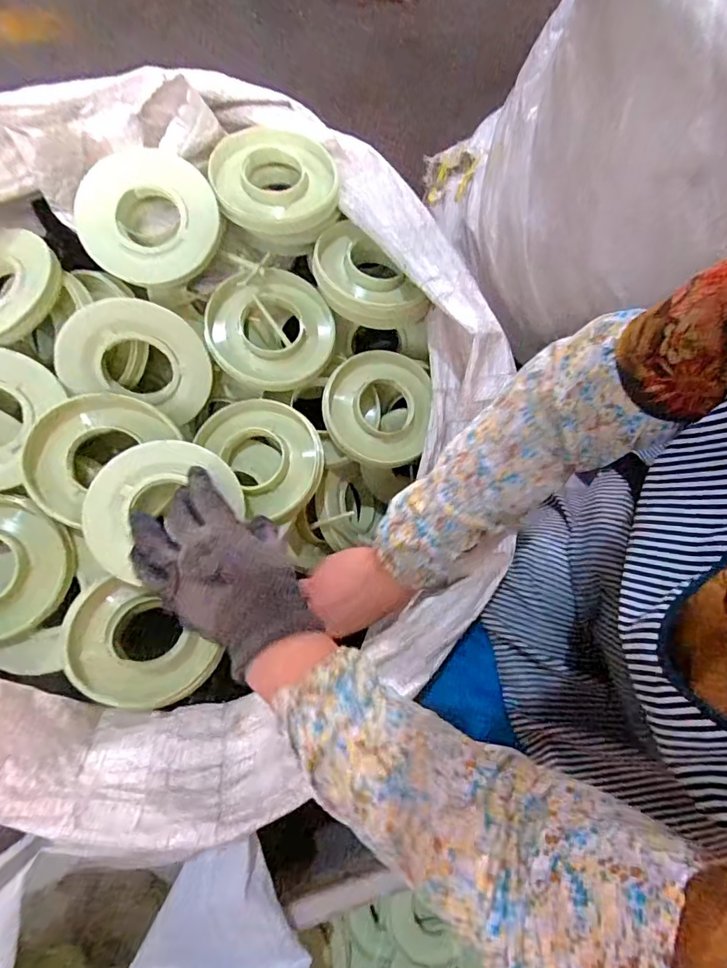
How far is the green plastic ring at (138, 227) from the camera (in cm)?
48.5
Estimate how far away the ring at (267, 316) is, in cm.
53.2
